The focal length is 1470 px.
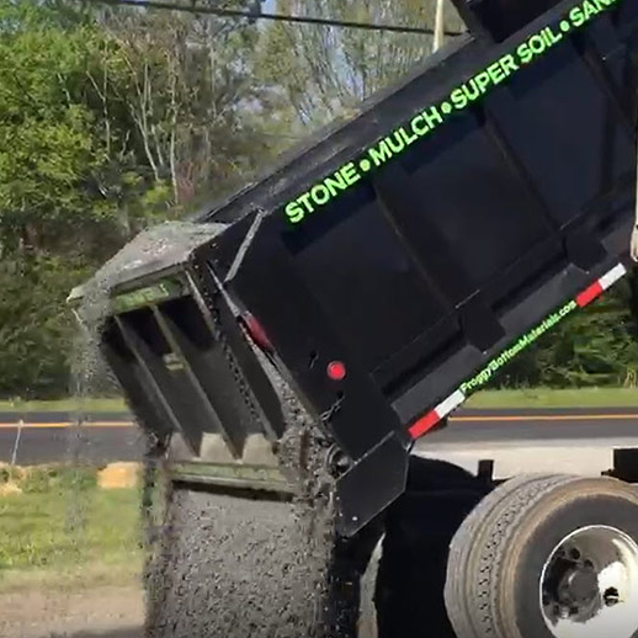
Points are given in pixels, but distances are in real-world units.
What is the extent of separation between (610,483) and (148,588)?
2.49 metres

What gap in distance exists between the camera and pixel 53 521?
11653 millimetres

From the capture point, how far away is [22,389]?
29447 mm

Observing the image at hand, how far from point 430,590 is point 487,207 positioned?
1.67 m

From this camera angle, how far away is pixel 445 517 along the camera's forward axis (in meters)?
6.49

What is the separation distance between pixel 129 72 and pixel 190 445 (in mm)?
37755

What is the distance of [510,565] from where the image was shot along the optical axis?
5878 mm

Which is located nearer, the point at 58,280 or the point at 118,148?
the point at 58,280

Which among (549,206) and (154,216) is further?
(154,216)

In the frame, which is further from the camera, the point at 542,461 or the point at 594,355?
the point at 594,355

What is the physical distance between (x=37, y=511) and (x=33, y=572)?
2484mm

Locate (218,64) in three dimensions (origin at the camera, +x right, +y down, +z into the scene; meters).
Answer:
(-2.95, -7.48, 43.09)

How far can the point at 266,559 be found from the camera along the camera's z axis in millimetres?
6183

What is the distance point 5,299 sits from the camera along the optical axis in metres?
30.2

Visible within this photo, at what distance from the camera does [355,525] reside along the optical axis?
5.78 metres

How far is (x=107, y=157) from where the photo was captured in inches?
1715

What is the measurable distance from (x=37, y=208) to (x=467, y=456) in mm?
27676

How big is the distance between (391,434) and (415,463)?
708 millimetres

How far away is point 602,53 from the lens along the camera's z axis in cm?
654

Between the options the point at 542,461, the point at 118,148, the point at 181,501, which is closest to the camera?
the point at 181,501

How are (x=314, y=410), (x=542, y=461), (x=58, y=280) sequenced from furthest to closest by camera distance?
(x=58, y=280) > (x=542, y=461) > (x=314, y=410)

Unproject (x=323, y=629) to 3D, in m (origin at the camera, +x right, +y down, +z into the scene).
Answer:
(0.02, 1.26, 5.95)

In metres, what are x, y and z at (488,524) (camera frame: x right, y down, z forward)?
(0.70, 0.85, 6.05)
